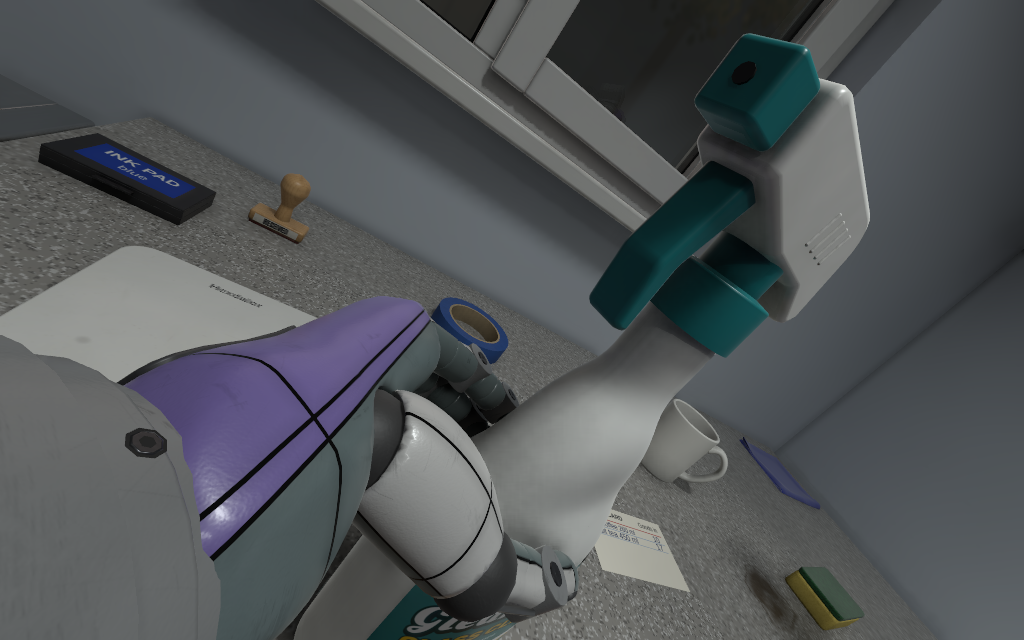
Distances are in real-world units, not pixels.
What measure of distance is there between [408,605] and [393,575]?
1.1 cm

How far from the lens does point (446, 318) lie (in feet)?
1.78

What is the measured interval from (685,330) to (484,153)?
0.59 metres

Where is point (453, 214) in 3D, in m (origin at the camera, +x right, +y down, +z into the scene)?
(-0.096, -0.172, 0.683)

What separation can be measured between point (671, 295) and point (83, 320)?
1.128 ft

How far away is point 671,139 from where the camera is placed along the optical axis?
95.22 inches

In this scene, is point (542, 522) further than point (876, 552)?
No

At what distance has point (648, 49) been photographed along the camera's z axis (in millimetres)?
2165

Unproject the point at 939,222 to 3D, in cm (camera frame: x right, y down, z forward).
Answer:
(85.9, -19.6, 84.0)

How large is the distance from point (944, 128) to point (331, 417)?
109.5cm

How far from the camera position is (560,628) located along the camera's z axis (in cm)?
31.2

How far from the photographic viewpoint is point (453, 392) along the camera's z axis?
191 mm

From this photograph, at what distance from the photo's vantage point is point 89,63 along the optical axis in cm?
51.8

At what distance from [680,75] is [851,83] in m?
1.83

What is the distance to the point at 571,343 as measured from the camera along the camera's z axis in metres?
0.84

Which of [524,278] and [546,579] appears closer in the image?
[546,579]

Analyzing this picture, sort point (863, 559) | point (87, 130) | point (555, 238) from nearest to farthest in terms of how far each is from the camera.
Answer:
point (87, 130) → point (555, 238) → point (863, 559)

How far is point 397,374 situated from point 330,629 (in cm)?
12.7

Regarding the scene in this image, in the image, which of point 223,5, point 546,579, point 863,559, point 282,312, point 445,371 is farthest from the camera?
point 863,559

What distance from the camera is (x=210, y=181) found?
0.51m

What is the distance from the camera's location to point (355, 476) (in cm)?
7.1

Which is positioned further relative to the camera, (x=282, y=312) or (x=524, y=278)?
(x=524, y=278)

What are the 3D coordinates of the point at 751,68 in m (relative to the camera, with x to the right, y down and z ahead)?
(0.047, -0.049, 0.082)
